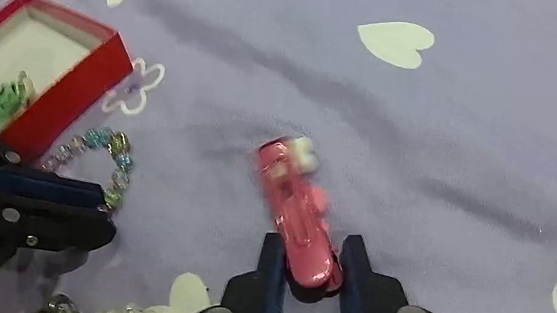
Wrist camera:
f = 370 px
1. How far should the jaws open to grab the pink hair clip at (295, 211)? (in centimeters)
About 1.9 cm, judging by the image.
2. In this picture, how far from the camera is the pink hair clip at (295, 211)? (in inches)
4.9 in, roughly.
